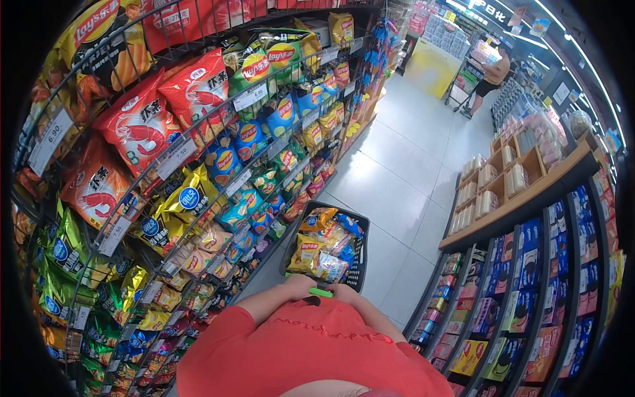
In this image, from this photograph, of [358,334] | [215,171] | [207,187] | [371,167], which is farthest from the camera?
[371,167]

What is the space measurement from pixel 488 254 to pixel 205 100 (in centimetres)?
156.4

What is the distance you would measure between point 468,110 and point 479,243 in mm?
2746

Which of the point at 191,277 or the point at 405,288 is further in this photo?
the point at 405,288

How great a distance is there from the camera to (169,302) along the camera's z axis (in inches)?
23.36

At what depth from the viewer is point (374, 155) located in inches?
77.91

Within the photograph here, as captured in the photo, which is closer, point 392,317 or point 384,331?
point 384,331

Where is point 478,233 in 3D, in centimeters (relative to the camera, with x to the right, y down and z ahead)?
(114.4, 23.1, 115.1)

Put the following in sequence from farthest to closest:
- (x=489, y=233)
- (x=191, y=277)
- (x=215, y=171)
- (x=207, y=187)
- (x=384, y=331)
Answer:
1. (x=489, y=233)
2. (x=191, y=277)
3. (x=215, y=171)
4. (x=207, y=187)
5. (x=384, y=331)

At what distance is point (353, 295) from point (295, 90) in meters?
0.736

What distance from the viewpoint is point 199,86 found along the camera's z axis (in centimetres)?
27.5

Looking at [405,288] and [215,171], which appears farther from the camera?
[405,288]

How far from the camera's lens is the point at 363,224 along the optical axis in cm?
113.0

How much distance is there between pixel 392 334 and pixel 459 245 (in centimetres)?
129.4

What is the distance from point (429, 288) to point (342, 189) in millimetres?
1141

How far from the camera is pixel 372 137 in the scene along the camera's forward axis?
2.070m

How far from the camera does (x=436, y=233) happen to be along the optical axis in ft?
5.604

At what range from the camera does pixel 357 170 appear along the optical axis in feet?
6.149

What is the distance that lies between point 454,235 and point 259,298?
1.619 metres

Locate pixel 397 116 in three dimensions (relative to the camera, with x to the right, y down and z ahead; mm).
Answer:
(973, -1103, 2323)

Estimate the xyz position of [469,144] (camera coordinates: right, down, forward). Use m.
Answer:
(2.159, -0.854, 2.318)

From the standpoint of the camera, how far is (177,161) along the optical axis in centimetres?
32.2

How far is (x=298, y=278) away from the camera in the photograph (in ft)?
2.011
